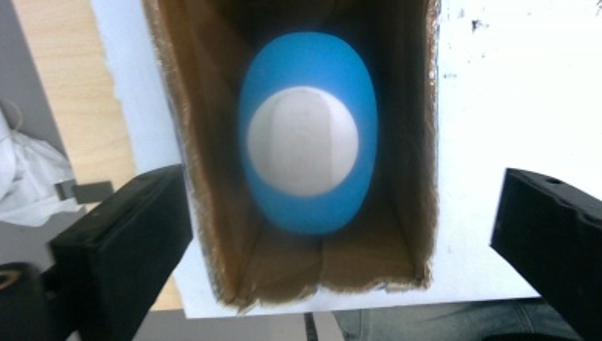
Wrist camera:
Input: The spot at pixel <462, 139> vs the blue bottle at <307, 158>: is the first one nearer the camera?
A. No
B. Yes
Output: A
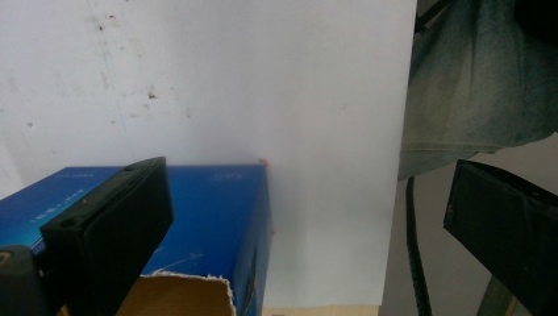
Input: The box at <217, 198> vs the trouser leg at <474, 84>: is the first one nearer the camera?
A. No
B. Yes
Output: B
